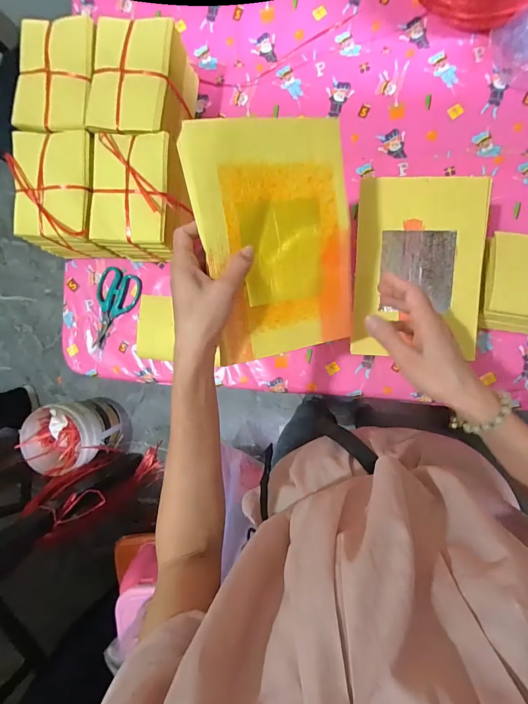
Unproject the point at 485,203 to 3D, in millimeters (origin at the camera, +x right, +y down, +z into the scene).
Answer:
(277, -185, 442)

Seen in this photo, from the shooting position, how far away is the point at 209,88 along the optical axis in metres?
0.628

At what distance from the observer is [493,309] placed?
18.71 inches

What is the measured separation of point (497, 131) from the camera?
561mm

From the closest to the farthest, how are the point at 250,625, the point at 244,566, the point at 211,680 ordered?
the point at 211,680
the point at 250,625
the point at 244,566

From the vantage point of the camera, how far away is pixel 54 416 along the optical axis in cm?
123.8

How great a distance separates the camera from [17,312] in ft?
4.843

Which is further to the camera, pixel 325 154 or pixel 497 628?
pixel 325 154

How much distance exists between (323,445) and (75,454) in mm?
1107

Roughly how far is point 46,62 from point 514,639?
803 mm

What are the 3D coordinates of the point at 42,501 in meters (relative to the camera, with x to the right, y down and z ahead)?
(-0.676, 0.457, 1.081)

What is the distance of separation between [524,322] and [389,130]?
1.216 feet

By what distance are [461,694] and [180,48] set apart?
29.72 inches

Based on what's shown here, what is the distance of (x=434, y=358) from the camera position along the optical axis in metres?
0.333

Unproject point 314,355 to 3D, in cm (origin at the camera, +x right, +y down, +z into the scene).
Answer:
(8.9, 0.6, 62.0)

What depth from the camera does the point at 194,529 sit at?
348 millimetres

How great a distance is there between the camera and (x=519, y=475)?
0.331 metres

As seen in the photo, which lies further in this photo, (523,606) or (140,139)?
(140,139)

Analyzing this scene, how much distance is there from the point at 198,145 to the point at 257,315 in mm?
165

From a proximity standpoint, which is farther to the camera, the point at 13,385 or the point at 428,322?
the point at 13,385

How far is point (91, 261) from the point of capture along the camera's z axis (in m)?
0.665

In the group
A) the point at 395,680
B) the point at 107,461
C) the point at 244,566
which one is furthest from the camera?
the point at 107,461

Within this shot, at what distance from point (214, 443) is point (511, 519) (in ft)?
1.039
